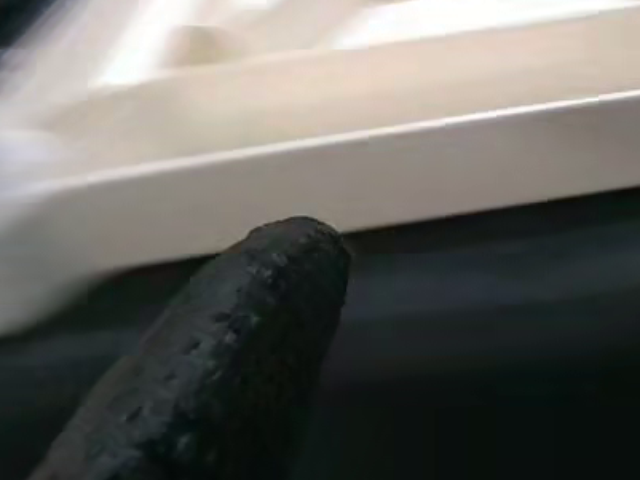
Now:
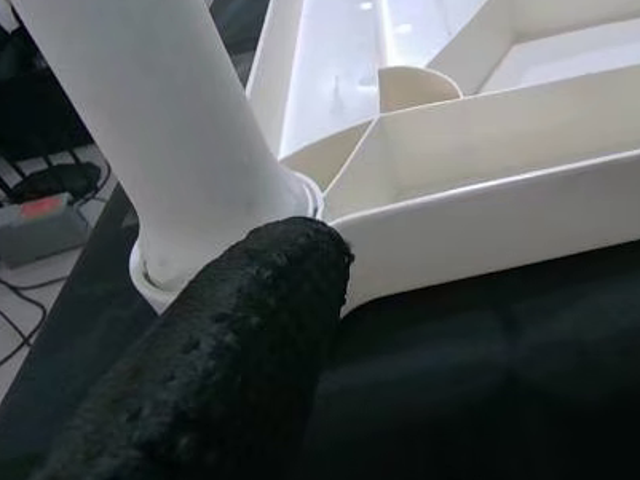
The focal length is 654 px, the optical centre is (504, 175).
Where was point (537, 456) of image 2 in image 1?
hidden
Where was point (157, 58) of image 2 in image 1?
out of view
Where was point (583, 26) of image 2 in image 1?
out of view
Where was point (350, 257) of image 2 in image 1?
on the gripper
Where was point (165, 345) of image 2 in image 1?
on the gripper
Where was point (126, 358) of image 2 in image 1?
on the gripper
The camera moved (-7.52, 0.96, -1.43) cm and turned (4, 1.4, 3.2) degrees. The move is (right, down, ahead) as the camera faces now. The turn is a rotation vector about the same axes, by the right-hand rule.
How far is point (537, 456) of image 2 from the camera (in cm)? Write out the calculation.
In image 1: hidden, so can't triangulate
Depth by eye ~ 17.0 cm
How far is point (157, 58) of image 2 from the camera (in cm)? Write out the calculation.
In image 1: out of view, so can't triangulate
Depth by eye ~ 12.3 cm
